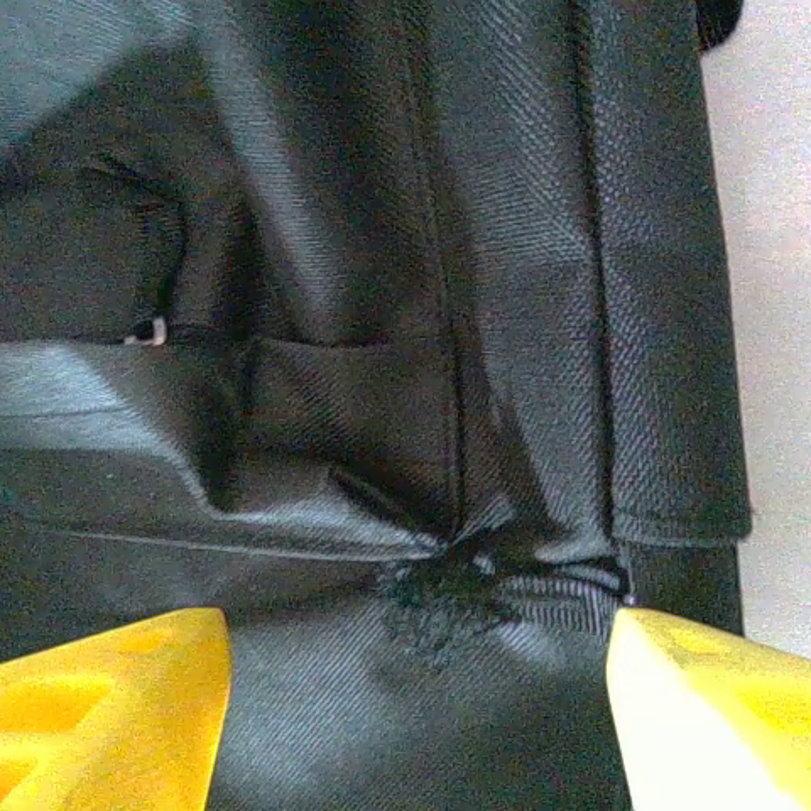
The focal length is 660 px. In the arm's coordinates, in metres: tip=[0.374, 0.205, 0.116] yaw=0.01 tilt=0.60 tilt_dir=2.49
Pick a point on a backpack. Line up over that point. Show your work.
Backpack: at (431, 338)
Going straight down, the gripper lands at: (515, 560)
Gap right in the picture ≈ -0.020 m
Gap up in the picture ≈ 0.043 m
Picture right, in the arm's axes = (cos(yaw), sin(yaw)) = (cos(0.01), sin(0.01)) = (1.000, 0.010)
Picture up, in the arm's axes = (-sin(yaw), cos(yaw)) = (-0.010, 1.000)
Move = gap right × picture right + gap up × picture up = -0.020 × (1.000, 0.010) + 0.043 × (-0.010, 1.000) = (-0.020, 0.043) m
Goal = tip + move = (0.374, 0.205) + (-0.020, 0.043) = (0.354, 0.248) m
Length of the move = √((-0.020)² + 0.043²) = 0.047 m
Lined up already (within 0.02 m)? 0.047 ≥ 0.02, so no
